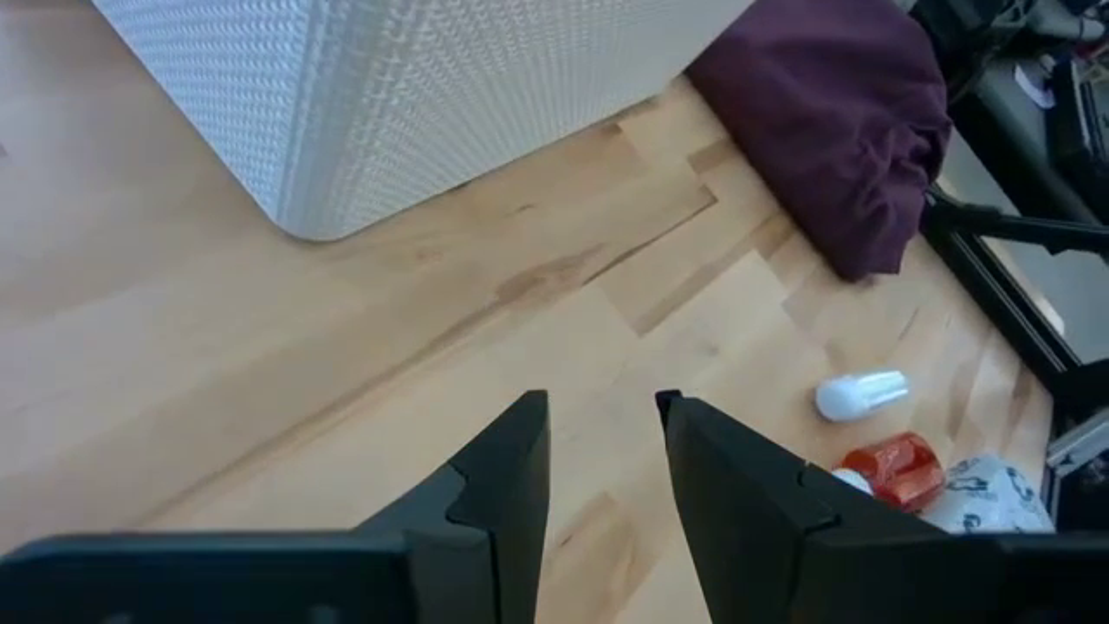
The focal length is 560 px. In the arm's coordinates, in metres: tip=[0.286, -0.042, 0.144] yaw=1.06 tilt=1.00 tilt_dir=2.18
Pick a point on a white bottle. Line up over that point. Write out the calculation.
White bottle: pixel (862, 397)
Going straight down, the gripper lands at: (379, 519)
Error right in the image: about 0.300 m
Error up in the image: about 0.101 m
Image right, in the arm's axes = (cos(yaw), sin(yaw)) = (cos(1.06), sin(1.06)) = (0.489, 0.872)
Image up, in the arm's axes = (-sin(yaw), cos(yaw)) = (-0.872, 0.489)
Move = error right * image right + error up * image up = 0.300 * (0.489, 0.872) + 0.101 * (-0.872, 0.489) = (0.059, 0.311) m
New position = tip + move = (0.286, -0.042) + (0.059, 0.311) = (0.345, 0.269) m
Distance to move = sqrt(0.059^2 + 0.311^2) = 0.317 m
Already lined up (within 0.02 m)? 0.317 >= 0.02, so no
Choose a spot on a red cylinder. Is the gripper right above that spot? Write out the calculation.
Red cylinder: pixel (893, 467)
Going straight down, the gripper lands at: (379, 519)
Error right in the image: about 0.300 m
Error up in the image: about 0.052 m
Image right, in the arm's axes = (cos(yaw), sin(yaw)) = (cos(1.06), sin(1.06)) = (0.489, 0.872)
Image up, in the arm's axes = (-sin(yaw), cos(yaw)) = (-0.872, 0.489)
Move = error right * image right + error up * image up = 0.300 * (0.489, 0.872) + 0.052 * (-0.872, 0.489) = (0.101, 0.287) m
New position = tip + move = (0.286, -0.042) + (0.101, 0.287) = (0.387, 0.245) m
Distance to move = sqrt(0.101^2 + 0.287^2) = 0.304 m
Lined up (within 0.02 m)? 0.304 >= 0.02, so no
